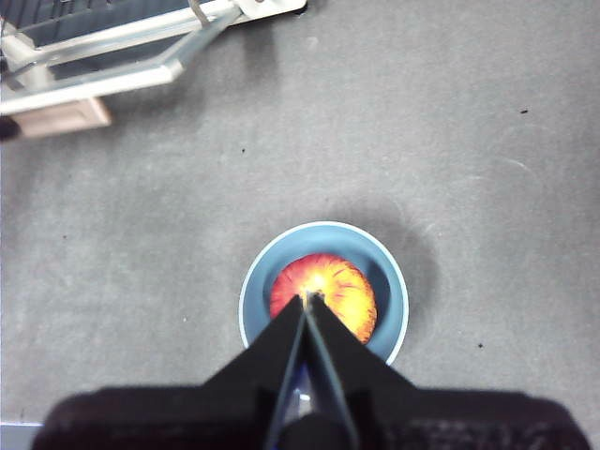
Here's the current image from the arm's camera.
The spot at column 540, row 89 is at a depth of 33.9 cm.
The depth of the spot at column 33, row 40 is 46.8 cm.
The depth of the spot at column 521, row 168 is 32.6 cm.
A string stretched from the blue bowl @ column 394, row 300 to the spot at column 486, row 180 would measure 12.4 cm.
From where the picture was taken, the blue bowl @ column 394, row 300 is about 29.6 cm away.
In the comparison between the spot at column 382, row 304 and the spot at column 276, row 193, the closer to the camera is the spot at column 382, row 304.
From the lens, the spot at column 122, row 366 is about 38.8 cm away.
